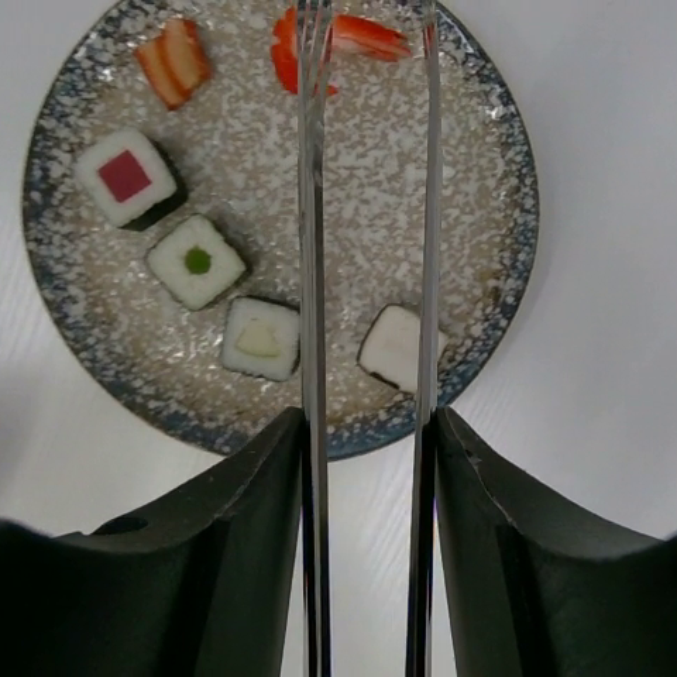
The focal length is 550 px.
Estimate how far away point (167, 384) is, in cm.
31.3
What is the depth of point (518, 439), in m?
0.334
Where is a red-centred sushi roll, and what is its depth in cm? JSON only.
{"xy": [126, 175], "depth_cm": 28.0}
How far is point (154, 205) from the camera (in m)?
0.283
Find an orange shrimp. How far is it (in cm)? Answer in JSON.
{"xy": [358, 35], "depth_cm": 29.1}
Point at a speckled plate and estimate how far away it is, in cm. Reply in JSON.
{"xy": [151, 351], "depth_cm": 31.3}
